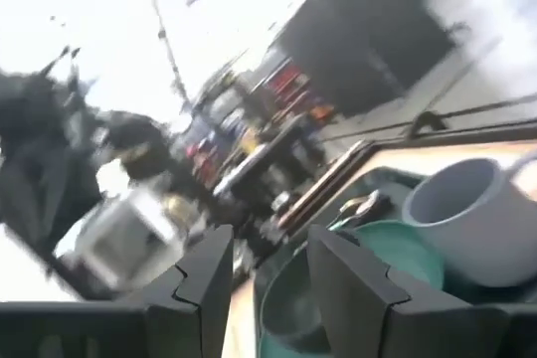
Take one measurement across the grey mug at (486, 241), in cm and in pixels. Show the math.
Physical size: about 11.3 cm
Edge pixels: (475, 159), (493, 287)
Size in pixels = sqrt((493 - 475)^2 + (287 - 159)^2) = 129 px
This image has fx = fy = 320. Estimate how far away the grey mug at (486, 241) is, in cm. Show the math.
Distance = focal length * physical size / size in pixels = 320 * 11.3 / 129 = 28.0 cm
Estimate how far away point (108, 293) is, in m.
0.755
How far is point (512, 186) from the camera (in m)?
0.261
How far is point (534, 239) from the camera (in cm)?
26.1
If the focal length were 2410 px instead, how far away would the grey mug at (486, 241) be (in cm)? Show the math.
Distance = focal length * physical size / size in pixels = 2410 * 11.3 / 129 = 211.1 cm
